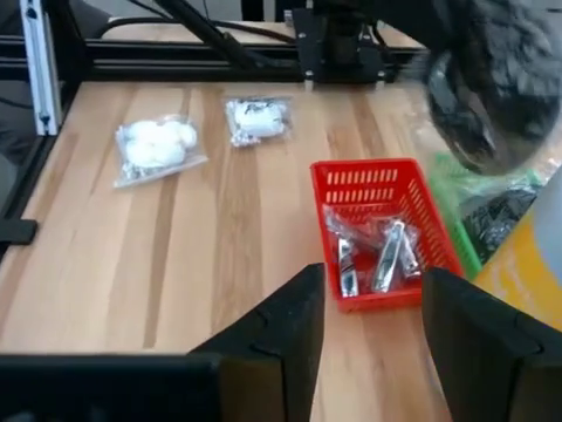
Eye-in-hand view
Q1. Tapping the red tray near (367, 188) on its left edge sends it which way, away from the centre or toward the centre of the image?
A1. away from the centre

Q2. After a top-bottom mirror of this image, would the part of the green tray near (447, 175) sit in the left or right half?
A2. right

